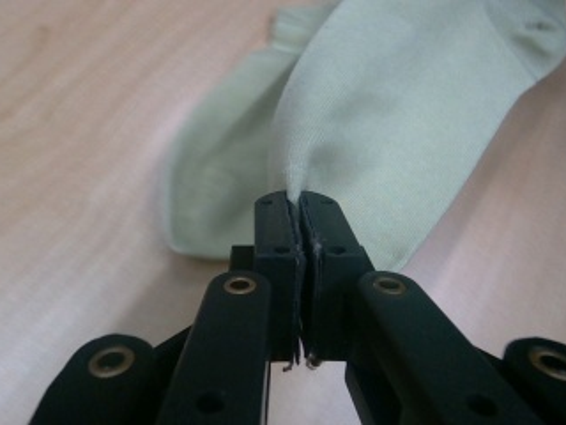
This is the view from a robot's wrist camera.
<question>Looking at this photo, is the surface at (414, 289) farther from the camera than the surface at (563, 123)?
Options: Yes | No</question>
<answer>No</answer>
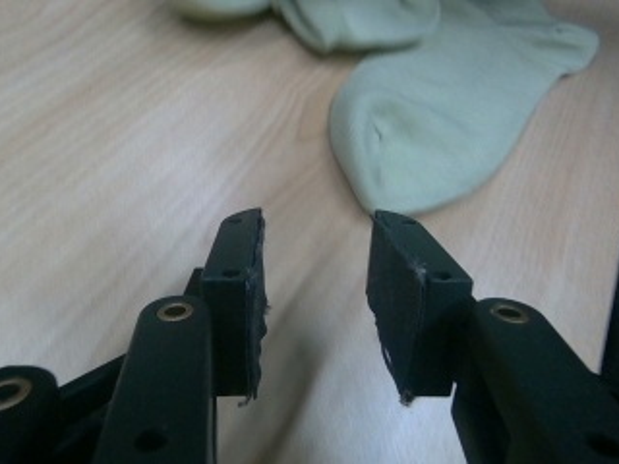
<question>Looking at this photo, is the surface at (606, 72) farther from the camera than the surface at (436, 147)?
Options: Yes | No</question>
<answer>Yes</answer>
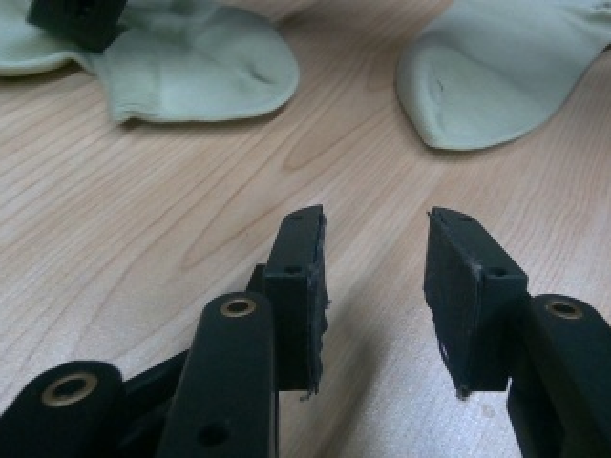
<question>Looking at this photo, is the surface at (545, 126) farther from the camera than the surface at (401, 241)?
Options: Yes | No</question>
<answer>Yes</answer>
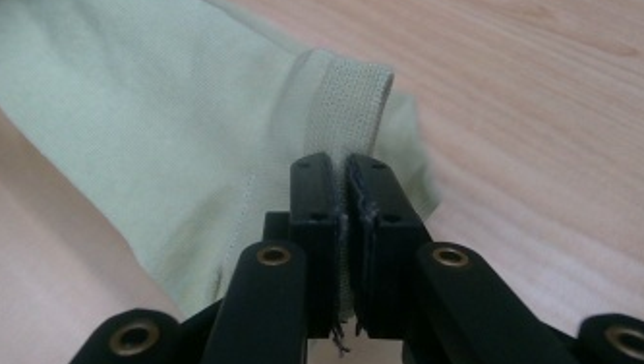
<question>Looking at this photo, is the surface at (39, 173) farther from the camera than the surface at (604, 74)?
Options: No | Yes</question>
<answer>No</answer>
